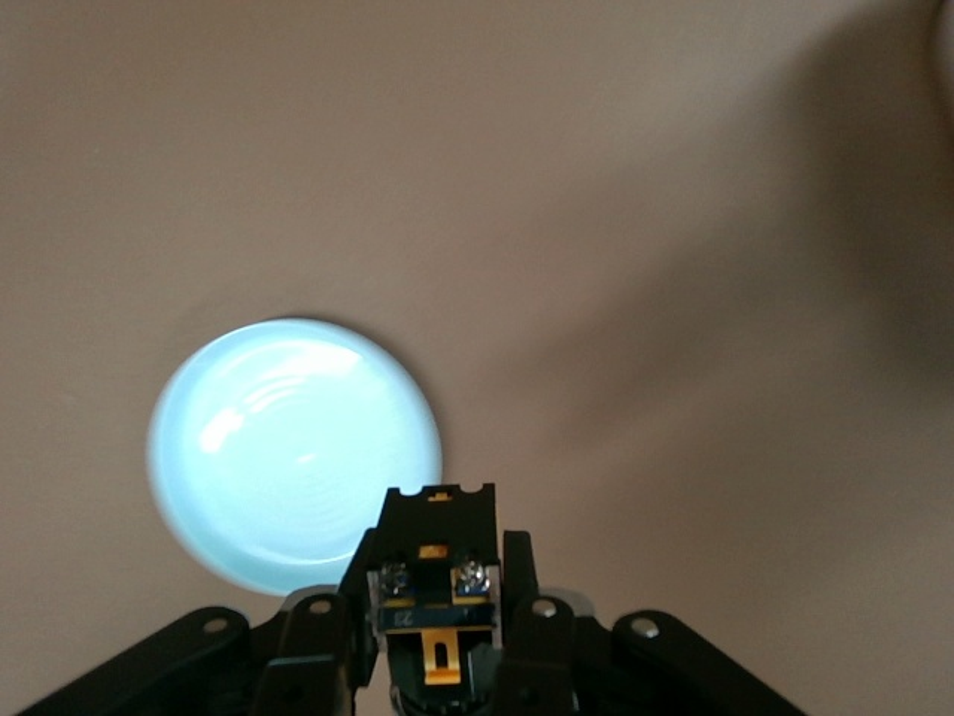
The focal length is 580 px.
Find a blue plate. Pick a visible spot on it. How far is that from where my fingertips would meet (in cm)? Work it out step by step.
Where the fingertips would meet: pixel (445, 583), depth ≈ 16.4 cm
Blue plate: pixel (286, 425), depth ≈ 37.5 cm
Forward = object depth − fingertip depth = 37.5 − 16.4 = 21.1 cm
Right of the fingertips ≈ -11.6 cm
Down from the fingertips ≈ -2.2 cm
Total distance = √(forward² + right² + down²) = √(21.1² + (-11.6)² + (-2.2)²) = 24.2 cm
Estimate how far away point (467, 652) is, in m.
0.122
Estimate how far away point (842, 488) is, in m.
0.383
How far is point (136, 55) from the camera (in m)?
0.351
